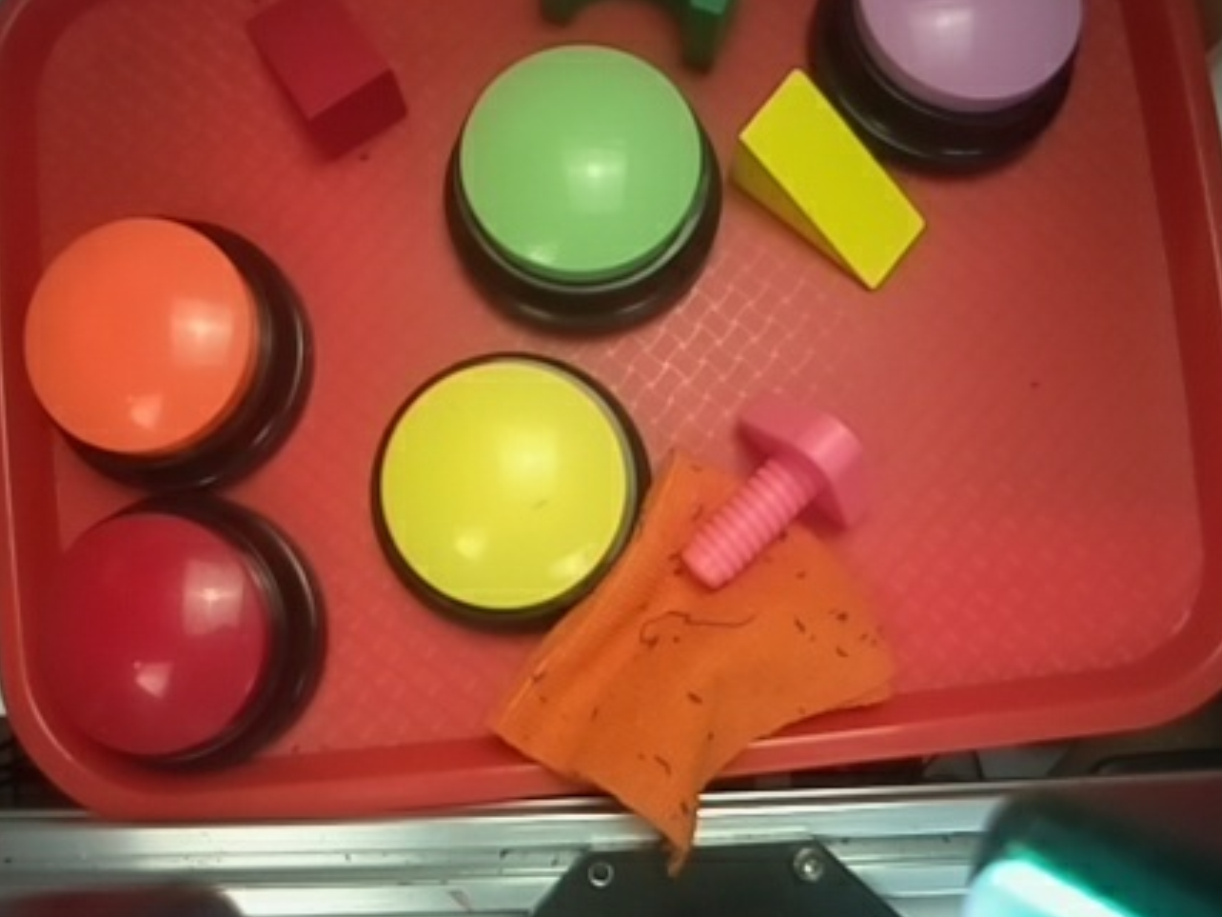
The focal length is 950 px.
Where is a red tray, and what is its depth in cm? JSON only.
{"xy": [1063, 552], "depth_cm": 31.3}
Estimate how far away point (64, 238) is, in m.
0.309
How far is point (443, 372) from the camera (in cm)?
28.3
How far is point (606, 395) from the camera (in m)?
0.290
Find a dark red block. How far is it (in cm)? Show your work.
Pixel: (309, 38)
Edge pixels: (285, 93), (370, 40)
Apparent span = √((370 - 285)² + (93 - 40)²) = 100 px
Real span ≈ 3.2 cm
Depth = focal length × real span / apparent span = 950 × 3.2 / 100 = 30.4 cm
